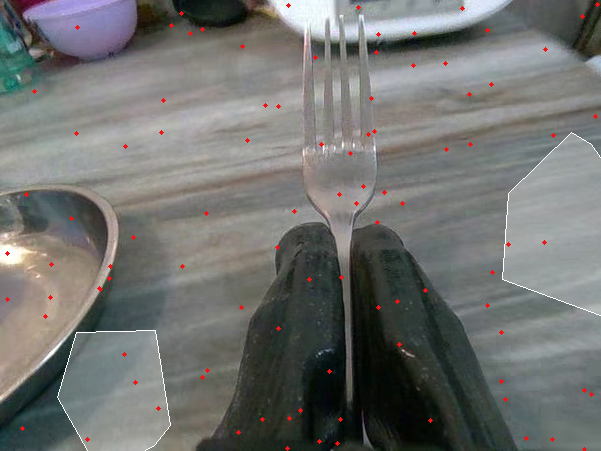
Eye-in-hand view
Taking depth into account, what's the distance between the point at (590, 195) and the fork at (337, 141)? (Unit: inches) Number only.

5.7

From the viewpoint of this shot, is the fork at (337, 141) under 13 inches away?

Yes.

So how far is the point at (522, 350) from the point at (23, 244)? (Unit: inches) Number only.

9.1

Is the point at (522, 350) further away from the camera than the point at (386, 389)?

Yes.

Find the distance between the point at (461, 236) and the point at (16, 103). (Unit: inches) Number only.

18.3

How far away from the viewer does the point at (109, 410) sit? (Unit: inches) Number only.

5.4

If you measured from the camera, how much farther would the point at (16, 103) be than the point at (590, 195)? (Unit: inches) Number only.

8.7

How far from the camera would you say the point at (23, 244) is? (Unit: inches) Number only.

7.7

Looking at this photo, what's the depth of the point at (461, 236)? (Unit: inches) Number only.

7.1

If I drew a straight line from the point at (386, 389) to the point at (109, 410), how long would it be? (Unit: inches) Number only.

4.7

